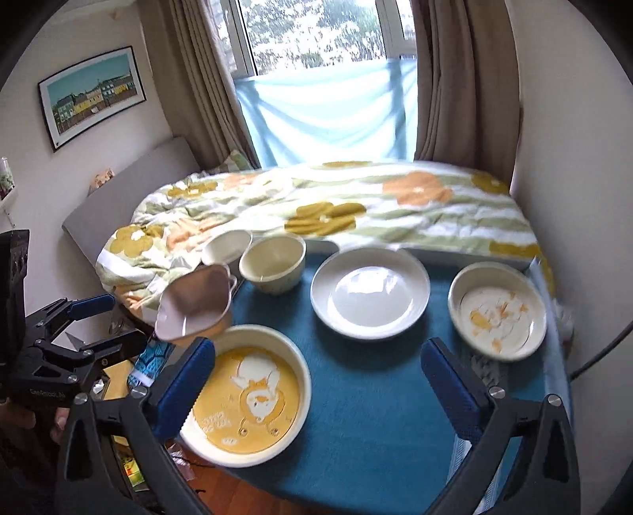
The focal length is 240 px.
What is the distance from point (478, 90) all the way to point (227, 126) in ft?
5.091

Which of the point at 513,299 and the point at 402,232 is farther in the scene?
the point at 402,232

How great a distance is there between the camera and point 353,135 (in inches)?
52.33

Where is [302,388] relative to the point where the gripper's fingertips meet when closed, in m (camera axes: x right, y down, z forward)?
(-0.017, 0.104, 0.136)

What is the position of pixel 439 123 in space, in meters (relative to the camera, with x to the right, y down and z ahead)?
(0.623, -0.742, 0.951)

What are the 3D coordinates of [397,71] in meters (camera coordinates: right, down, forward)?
(0.451, -1.110, 0.969)

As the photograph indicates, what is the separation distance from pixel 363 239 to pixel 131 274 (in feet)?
2.951

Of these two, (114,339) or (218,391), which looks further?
(218,391)

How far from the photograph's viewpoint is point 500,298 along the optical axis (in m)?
0.306

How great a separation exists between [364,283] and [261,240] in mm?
200

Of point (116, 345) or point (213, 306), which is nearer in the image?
point (116, 345)

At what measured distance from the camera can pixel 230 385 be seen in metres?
0.298

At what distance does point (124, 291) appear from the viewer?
0.776 metres

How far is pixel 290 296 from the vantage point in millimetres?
408

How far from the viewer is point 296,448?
9.03 inches

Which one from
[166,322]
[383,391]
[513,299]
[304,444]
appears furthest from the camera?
[166,322]

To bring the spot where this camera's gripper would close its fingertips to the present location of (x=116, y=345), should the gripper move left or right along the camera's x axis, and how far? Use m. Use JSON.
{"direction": "left", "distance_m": 0.128}

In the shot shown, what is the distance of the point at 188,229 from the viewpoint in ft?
3.303

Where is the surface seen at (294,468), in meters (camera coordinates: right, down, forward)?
(-0.025, 0.227, 0.210)

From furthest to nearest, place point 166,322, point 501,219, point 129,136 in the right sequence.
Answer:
point 129,136
point 501,219
point 166,322

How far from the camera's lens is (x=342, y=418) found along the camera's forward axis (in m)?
0.251

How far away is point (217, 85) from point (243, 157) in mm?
574

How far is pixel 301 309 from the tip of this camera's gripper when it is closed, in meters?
0.258

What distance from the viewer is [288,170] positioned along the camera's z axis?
1195 mm

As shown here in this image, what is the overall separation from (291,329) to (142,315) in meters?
0.745

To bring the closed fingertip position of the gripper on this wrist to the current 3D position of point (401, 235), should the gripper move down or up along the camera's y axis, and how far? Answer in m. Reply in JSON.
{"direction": "up", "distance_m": 0.144}

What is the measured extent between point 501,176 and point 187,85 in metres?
2.032
